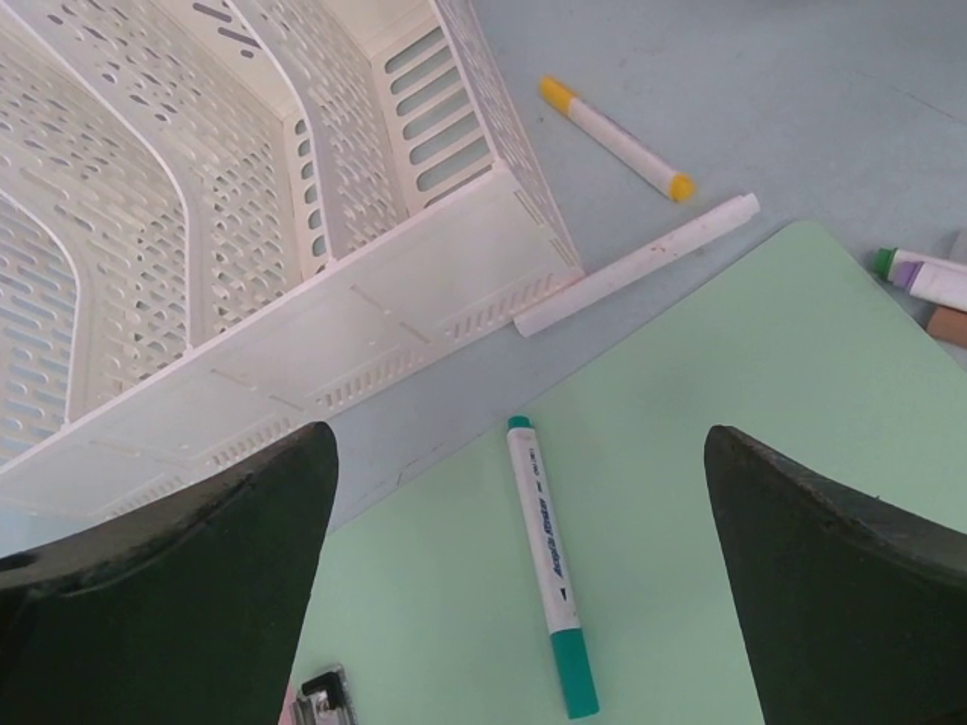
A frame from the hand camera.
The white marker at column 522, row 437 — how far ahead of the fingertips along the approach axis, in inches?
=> 3.0
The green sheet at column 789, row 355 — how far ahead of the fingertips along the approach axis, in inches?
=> 3.4
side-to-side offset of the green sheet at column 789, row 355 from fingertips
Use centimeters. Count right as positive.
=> +10.8
